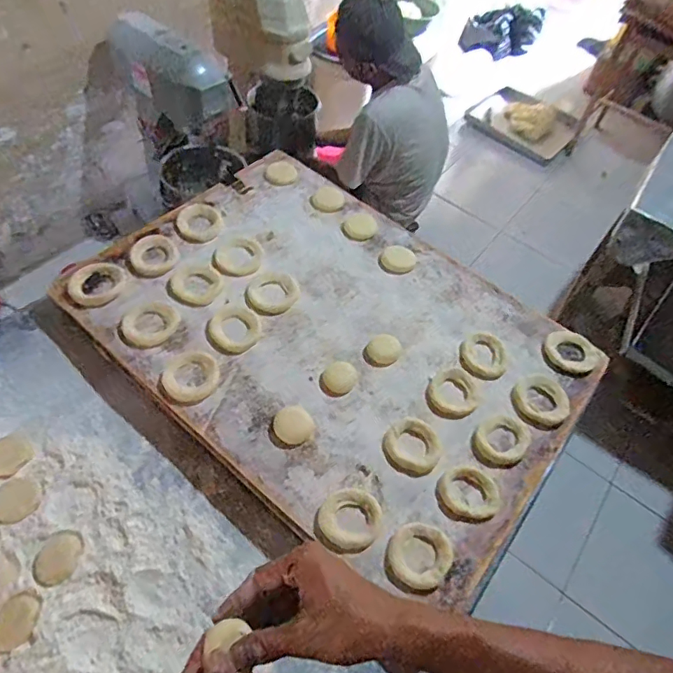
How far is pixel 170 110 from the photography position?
1.64 metres

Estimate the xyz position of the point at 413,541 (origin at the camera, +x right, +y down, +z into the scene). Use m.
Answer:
(0.074, 0.199, 0.494)

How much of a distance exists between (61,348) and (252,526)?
12.85 inches

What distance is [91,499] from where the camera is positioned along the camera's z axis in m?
0.52

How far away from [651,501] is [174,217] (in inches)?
60.92

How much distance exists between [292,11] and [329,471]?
1.68m

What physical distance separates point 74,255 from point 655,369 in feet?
6.65

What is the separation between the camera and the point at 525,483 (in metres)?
0.55

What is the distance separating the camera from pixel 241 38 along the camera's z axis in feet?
5.80

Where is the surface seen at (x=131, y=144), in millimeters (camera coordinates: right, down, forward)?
(-736, -691, 1830)

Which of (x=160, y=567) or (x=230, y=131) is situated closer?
(x=160, y=567)

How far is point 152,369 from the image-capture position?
58.3 centimetres

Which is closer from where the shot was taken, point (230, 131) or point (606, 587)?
point (606, 587)

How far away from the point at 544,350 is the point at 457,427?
0.543ft

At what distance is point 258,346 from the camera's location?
2.019 ft

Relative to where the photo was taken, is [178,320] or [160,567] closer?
[160,567]

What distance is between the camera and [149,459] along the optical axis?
55.7 cm

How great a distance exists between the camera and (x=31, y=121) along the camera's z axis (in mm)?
1624

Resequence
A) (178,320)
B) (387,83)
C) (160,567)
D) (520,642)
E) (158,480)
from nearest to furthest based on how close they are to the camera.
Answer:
(520,642) < (160,567) < (158,480) < (178,320) < (387,83)

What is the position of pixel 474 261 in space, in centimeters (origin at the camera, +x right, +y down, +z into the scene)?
(66.0, -35.6, 242.9)

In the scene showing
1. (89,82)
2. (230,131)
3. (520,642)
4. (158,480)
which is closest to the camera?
(520,642)

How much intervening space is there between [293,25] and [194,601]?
1.77 metres

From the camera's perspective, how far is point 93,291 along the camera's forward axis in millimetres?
635
